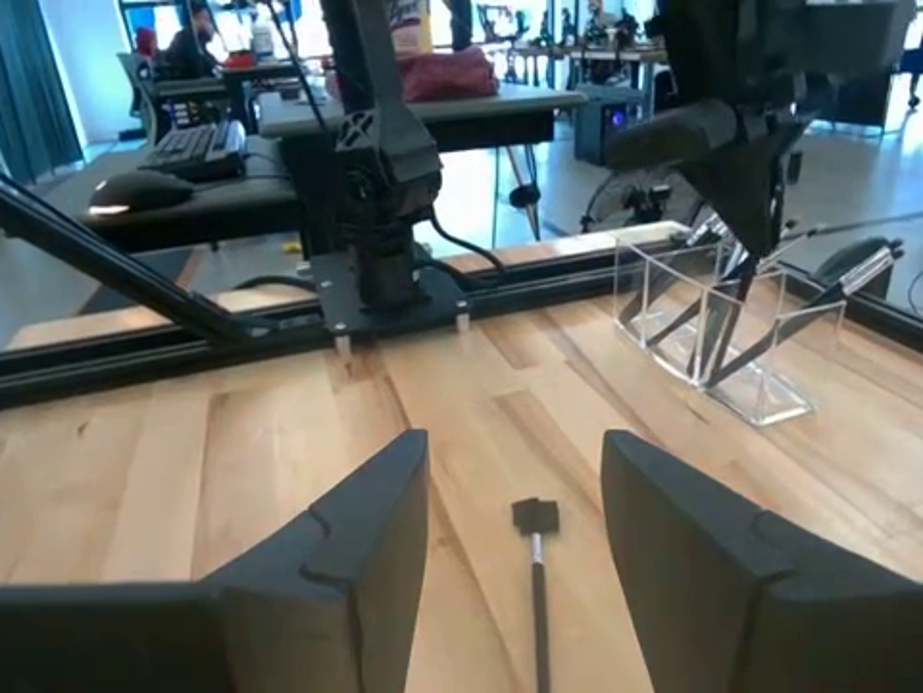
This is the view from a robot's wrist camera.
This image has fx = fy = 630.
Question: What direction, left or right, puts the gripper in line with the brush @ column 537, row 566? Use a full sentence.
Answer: Horizontally, the brush @ column 537, row 566 is offset from the gripper to the right.

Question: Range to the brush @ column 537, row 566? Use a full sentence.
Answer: The camera sees the brush @ column 537, row 566 at a depth of 12.1 inches.

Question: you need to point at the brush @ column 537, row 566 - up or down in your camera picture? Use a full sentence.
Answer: In the wrist camera frame, the gripper points at the brush @ column 537, row 566 by going down.

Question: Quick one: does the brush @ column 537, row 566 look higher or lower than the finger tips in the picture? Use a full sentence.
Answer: The brush @ column 537, row 566 is lower in the picture.

